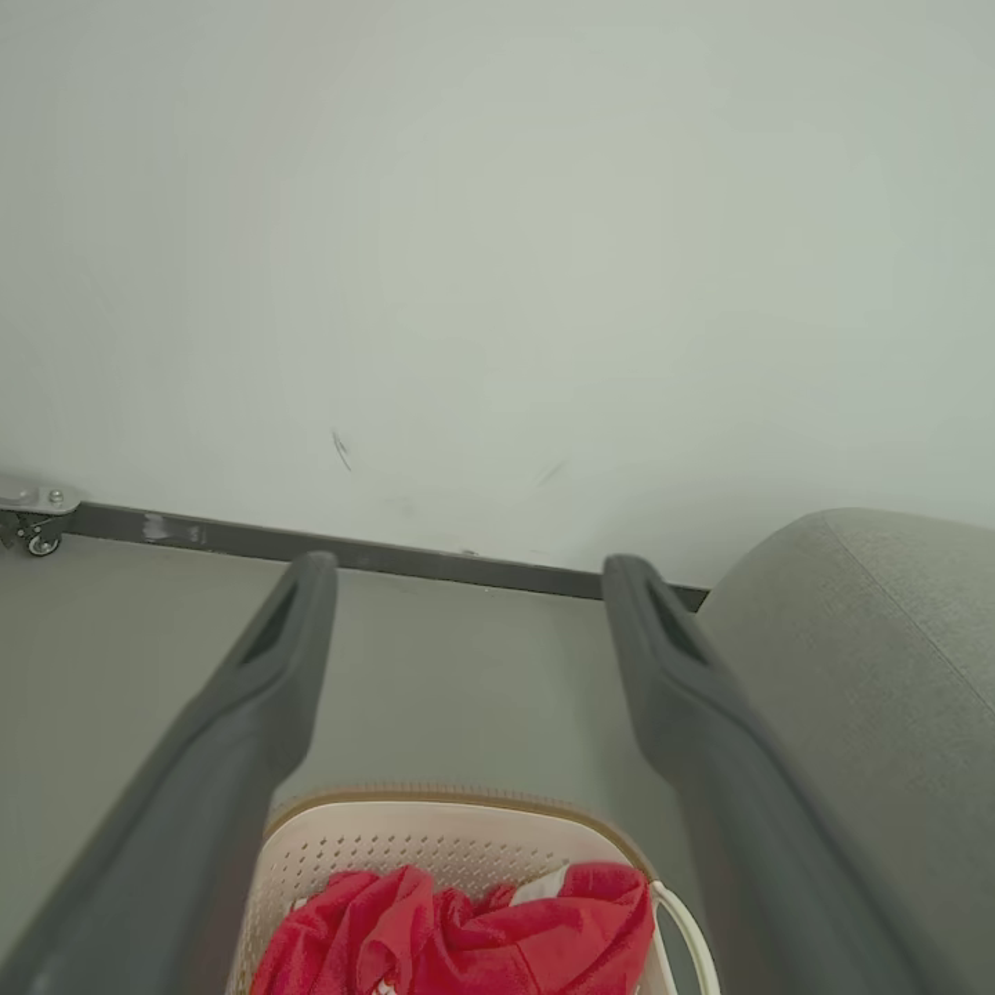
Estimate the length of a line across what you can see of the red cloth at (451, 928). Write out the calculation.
Physical size ~ 25.6 cm
Opposite edges: (278, 928), (652, 928)
Size in the image = 652 - 278 = 374 px
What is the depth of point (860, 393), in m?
0.88
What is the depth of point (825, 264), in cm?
77.3
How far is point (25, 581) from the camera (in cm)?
74.9
